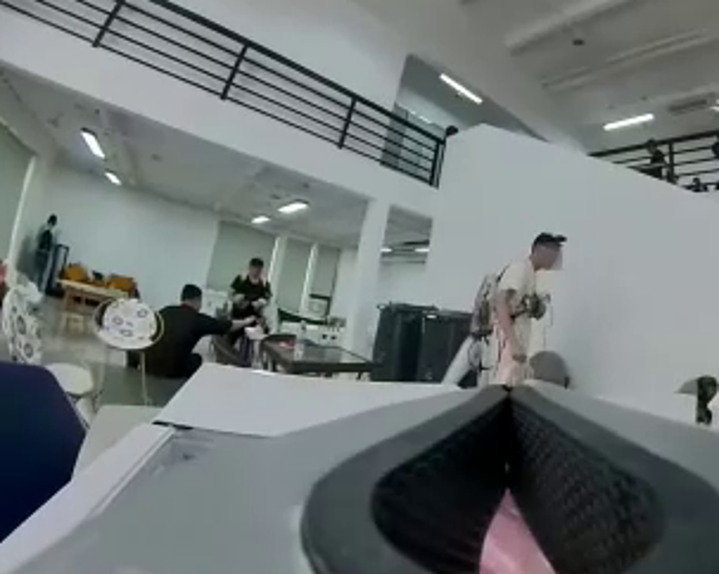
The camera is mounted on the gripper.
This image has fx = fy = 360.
Can you tell how far the spot at x=689, y=406 is from the camera?
Answer:
4.0 ft
Of the spot at x=340, y=112 and the spot at x=596, y=231, which sits deeper in the scene?
Answer:
the spot at x=340, y=112
Based on this photo, what's the distance between the spot at x=271, y=55 and the spot at x=373, y=50?
Answer:
4.7 ft
I need to know which of the spot at x=373, y=50 and the spot at x=238, y=117 is farther from the camera.
Answer:
the spot at x=373, y=50
how far is the spot at x=340, y=112 from the spot at x=238, y=117 in real life
Answer:
4.2 ft
